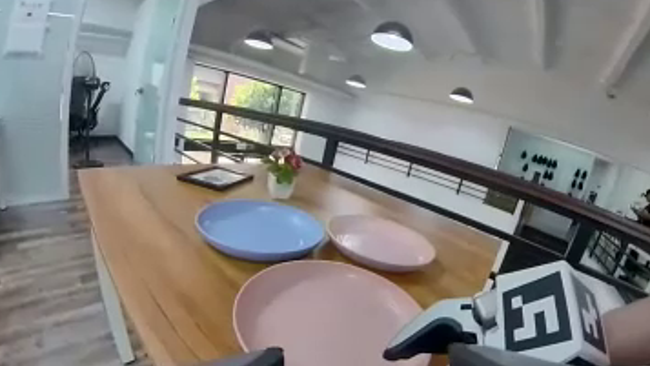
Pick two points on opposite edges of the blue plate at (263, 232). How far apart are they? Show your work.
Real size ≈ 23.4 cm
Edges: (201, 231), (323, 231)
Size in the image = 323 - 201 = 122 px
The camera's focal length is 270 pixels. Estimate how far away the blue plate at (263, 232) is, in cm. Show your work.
Depth = focal length * real size / size in the image = 270 * 23.4 / 122 = 51.8 cm
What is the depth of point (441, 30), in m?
4.46
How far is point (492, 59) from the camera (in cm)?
512.6
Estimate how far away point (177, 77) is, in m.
2.14
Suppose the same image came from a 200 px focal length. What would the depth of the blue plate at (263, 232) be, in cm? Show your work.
Depth = focal length * real size / size in the image = 200 * 23.4 / 122 = 38.4 cm
